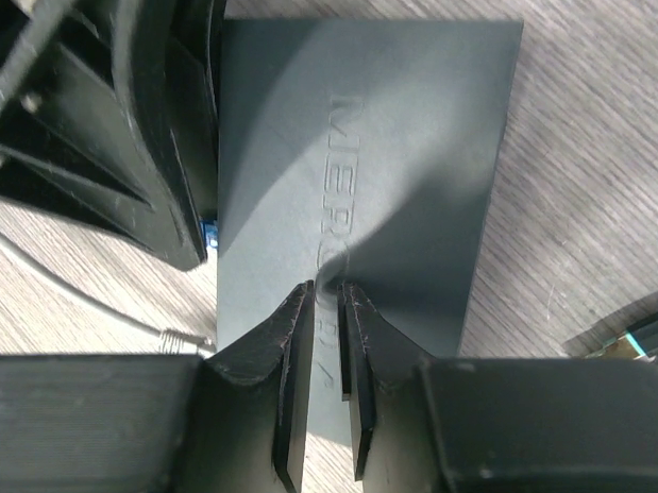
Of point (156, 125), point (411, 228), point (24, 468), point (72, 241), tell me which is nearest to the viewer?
point (24, 468)

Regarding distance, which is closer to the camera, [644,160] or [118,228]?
[644,160]

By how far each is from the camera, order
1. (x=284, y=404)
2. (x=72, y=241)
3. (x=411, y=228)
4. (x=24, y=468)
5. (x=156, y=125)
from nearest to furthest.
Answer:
1. (x=24, y=468)
2. (x=284, y=404)
3. (x=156, y=125)
4. (x=411, y=228)
5. (x=72, y=241)

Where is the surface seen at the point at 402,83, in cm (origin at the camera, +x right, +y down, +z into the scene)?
(2.3, -5.1, 13.0)

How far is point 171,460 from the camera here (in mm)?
35

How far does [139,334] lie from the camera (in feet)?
0.772

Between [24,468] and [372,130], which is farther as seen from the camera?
[372,130]

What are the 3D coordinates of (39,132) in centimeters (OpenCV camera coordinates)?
(-8.4, -3.3, 12.1)

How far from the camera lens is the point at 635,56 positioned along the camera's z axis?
125 millimetres

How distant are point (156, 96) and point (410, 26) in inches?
3.04

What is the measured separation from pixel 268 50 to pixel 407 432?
5.24 inches

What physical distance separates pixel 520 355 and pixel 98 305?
7.88 inches

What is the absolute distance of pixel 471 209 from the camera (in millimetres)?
131

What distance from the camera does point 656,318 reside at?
13.4 cm

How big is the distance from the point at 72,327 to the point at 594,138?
287 millimetres

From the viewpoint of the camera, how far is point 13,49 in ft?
0.300

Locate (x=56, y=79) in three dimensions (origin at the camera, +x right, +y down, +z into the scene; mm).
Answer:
(-72, -44, 109)

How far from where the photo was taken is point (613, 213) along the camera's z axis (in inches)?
5.38

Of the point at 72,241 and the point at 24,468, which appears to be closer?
the point at 24,468

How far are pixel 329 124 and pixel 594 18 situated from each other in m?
0.089

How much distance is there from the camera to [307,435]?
0.207 meters

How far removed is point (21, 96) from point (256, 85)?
2.73 inches

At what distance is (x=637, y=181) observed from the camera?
0.132m
